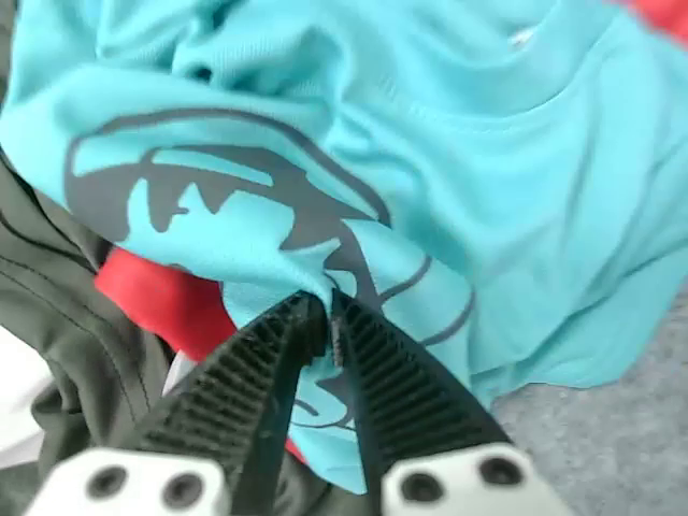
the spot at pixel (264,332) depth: 11.6 cm.
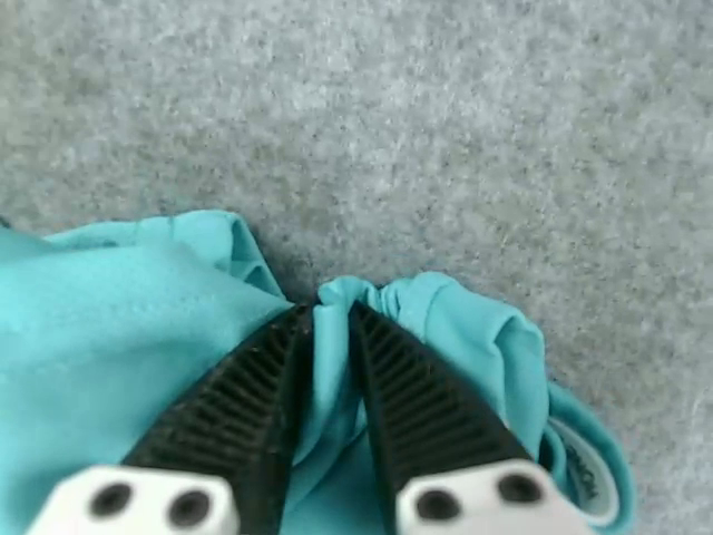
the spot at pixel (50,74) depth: 11.2 cm.
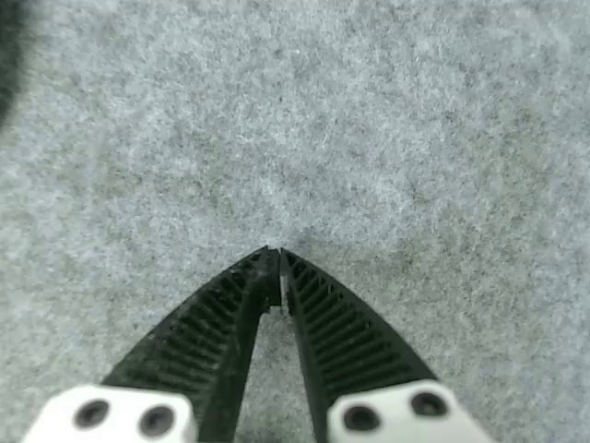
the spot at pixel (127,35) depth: 12.8 cm.
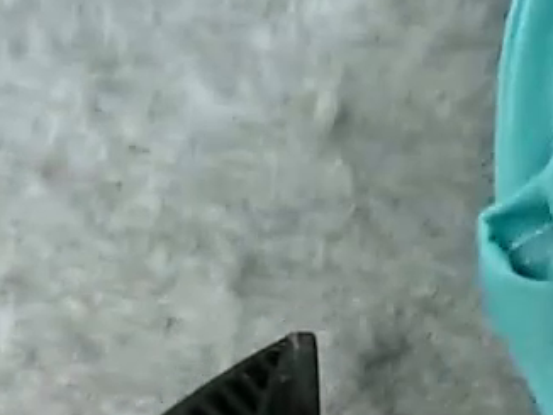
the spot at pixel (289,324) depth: 15.1 cm.
